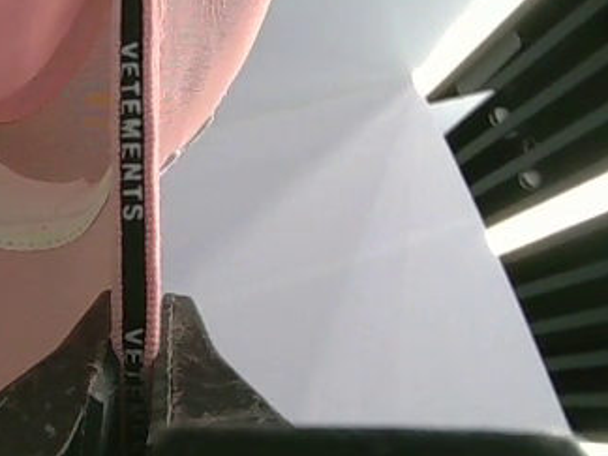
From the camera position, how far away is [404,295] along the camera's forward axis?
1116 millimetres

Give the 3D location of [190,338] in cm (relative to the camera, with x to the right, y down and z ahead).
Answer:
(-1.7, 1.7, 11.1)

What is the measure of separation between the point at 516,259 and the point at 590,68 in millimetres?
812

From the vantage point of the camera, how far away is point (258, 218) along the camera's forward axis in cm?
108.2

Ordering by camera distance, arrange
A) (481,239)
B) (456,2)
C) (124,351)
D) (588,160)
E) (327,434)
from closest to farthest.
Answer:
(327,434)
(124,351)
(456,2)
(481,239)
(588,160)

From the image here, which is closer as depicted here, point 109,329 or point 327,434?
point 327,434

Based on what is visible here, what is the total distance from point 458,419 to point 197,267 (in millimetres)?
425

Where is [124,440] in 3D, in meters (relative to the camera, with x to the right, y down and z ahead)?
(-0.026, 0.031, 0.104)

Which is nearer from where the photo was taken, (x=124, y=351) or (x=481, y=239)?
(x=124, y=351)

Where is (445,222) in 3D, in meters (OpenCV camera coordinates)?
(0.210, -0.009, 1.171)

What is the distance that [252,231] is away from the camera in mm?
1074

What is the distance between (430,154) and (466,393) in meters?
0.363

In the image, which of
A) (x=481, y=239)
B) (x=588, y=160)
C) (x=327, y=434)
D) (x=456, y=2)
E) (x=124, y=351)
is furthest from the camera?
(x=588, y=160)

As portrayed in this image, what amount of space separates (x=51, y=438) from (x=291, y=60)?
94.7cm

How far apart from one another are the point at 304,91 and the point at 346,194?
16.6 centimetres

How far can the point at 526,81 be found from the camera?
9.076 feet

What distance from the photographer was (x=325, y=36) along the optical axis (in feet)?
3.160

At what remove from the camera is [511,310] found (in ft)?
3.811

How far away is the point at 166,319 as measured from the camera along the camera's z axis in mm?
120

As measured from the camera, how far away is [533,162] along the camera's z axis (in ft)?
9.241

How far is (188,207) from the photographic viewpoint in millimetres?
1057

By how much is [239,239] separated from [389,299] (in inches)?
9.27

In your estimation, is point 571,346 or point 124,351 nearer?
point 124,351
